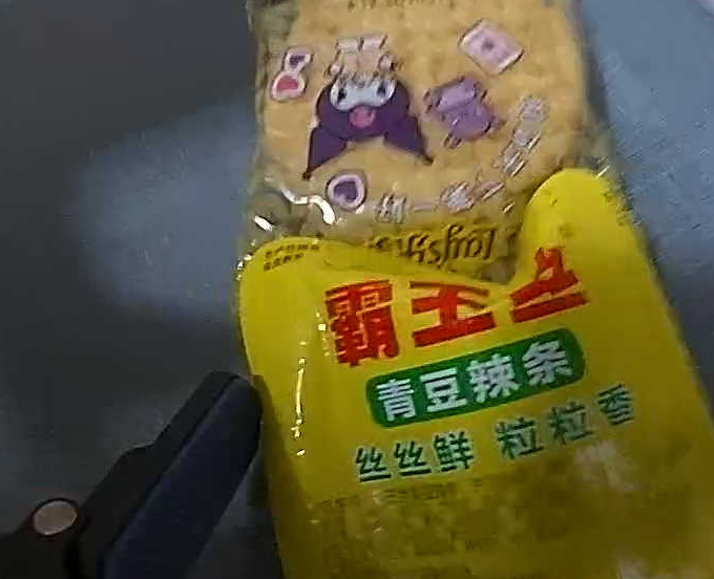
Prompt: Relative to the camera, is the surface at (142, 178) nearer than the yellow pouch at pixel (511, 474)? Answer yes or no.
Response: no

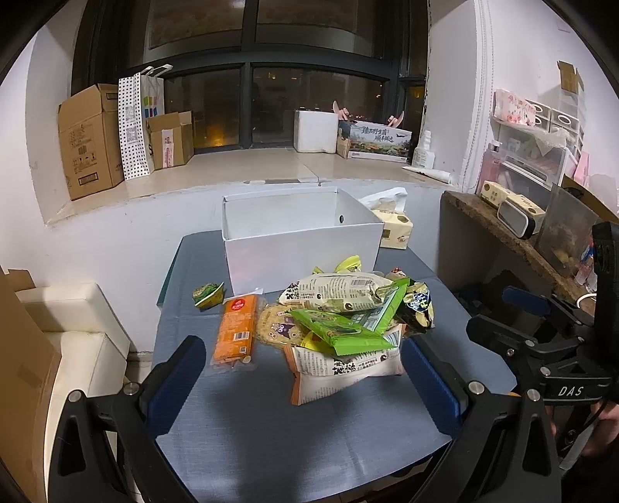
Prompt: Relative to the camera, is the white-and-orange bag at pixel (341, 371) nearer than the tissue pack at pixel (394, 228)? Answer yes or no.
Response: yes

